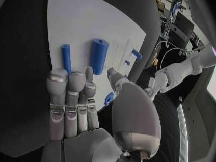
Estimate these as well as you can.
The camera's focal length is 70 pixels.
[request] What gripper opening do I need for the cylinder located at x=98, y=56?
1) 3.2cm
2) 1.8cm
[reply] 1)
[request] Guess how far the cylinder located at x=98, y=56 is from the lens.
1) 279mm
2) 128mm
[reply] 2)
